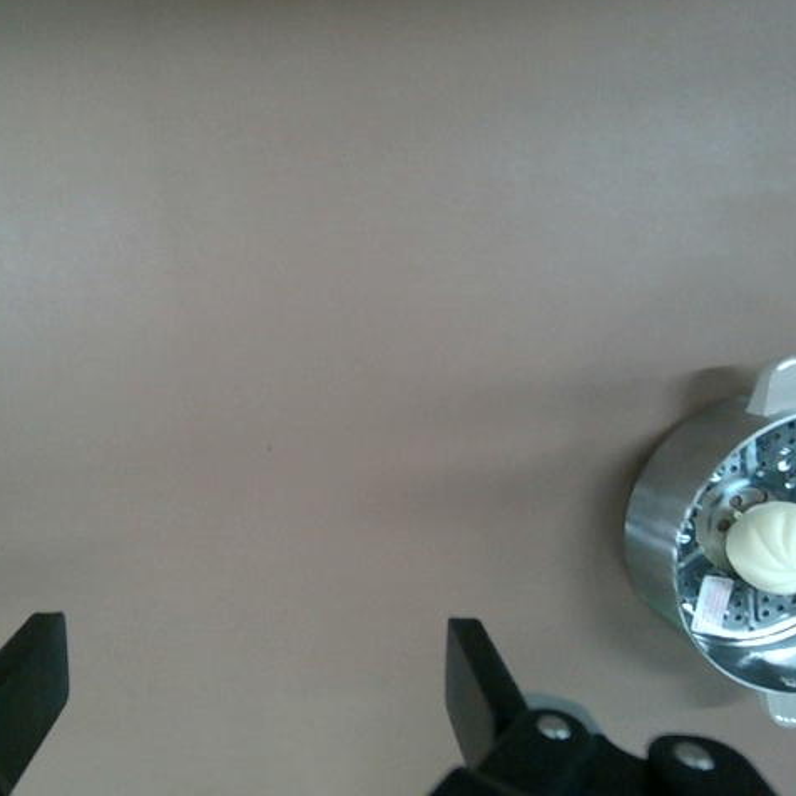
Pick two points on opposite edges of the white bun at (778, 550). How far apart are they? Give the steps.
Physical size ≈ 7.9 cm
Endpoints: (778, 502), (778, 594)
Size in the image = 594 - 502 = 92 px
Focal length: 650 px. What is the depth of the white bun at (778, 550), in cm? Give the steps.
Depth = focal length * physical size / size in the image = 650 * 7.9 / 92 = 55.8 cm
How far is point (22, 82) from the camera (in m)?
0.497
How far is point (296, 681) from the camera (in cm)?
58.6
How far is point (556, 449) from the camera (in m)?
0.561
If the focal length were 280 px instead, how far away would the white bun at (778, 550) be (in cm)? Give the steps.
Depth = focal length * physical size / size in the image = 280 * 7.9 / 92 = 24.0 cm
